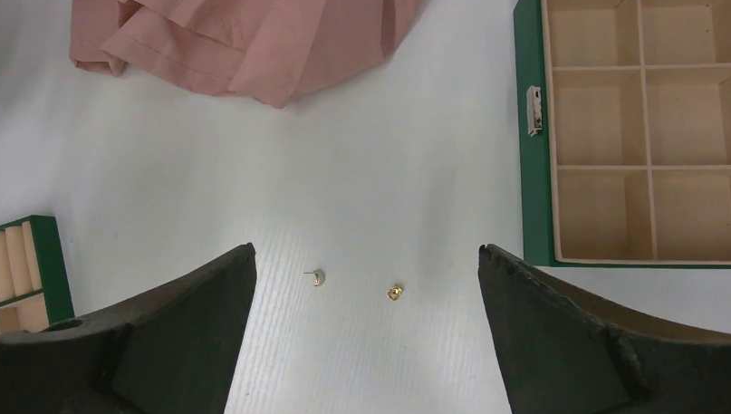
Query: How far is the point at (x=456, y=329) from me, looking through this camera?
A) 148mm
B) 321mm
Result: B
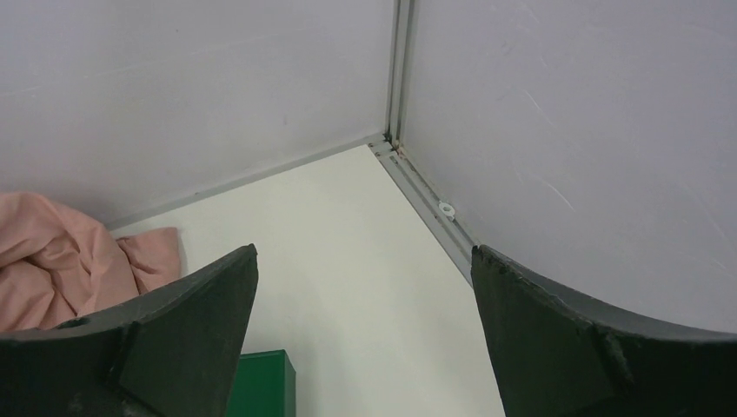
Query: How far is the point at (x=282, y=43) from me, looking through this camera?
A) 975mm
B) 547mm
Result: B
